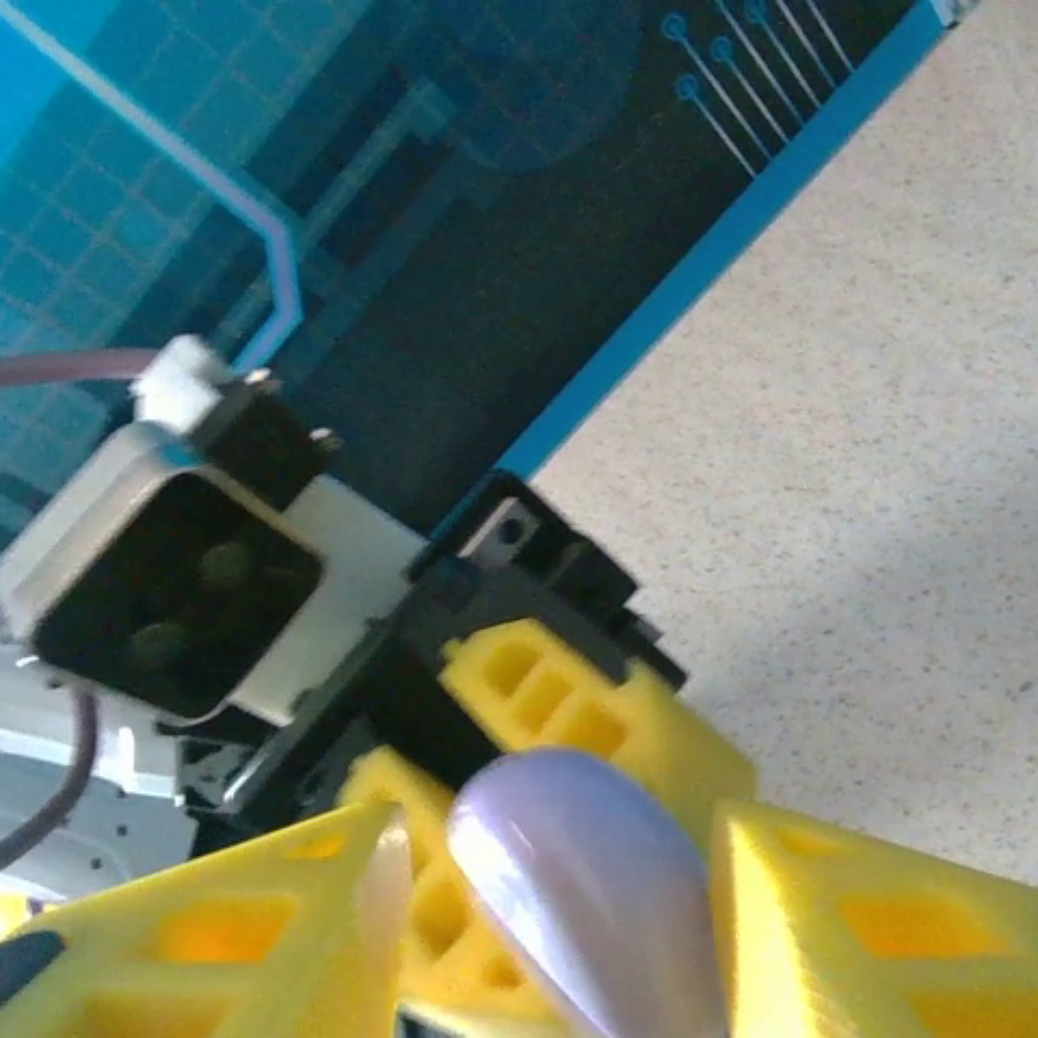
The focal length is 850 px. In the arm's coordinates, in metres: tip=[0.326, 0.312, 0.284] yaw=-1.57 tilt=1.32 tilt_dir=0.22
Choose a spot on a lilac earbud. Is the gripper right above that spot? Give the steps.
Lilac earbud: pixel (591, 881)
Going straight down, the gripper lands at: (556, 842)
Gap right in the picture ≈ 0.004 m
Gap up in the picture ≈ -0.005 m
Picture right, in the arm's axes = (cos(yaw), sin(yaw)) = (cos(-1.57), sin(-1.57)) = (0.001, -1.000)
Picture up, in the arm's axes = (-sin(yaw), cos(yaw)) = (1.000, 0.001)
Move = gap right * picture right + gap up * picture up = 0.004 * (0.001, -1.000) + (-0.005) * (1.000, 0.001) = (-0.005, -0.004) m
Target = tip + move = (0.326, 0.312) + (-0.005, -0.004) = (0.321, 0.308) m
Length of the move = sqrt((-0.005)^2 + (-0.004)^2) = 0.006 m
Lined up (within 0.02 m)? 0.006 < 0.02, so yes
